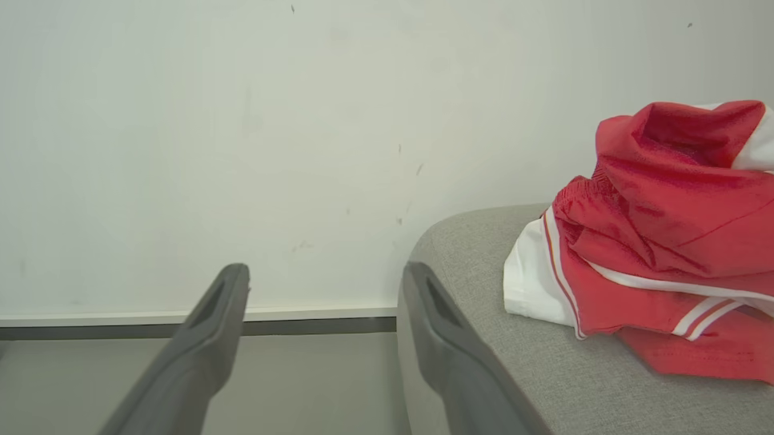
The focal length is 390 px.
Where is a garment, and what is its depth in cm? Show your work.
Location: (657, 256)
Opposite edges: (630, 347), (727, 103)
Span in the image = √((727 − 630)² + (347 − 103)²) = 263 px
Physical span ≈ 17.0 cm
Distance from the camera = focal length × physical span / span in the image = 390 × 17.0 / 263 = 25.2 cm
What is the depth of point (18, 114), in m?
0.625
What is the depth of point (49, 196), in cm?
69.5
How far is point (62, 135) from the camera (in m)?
0.640
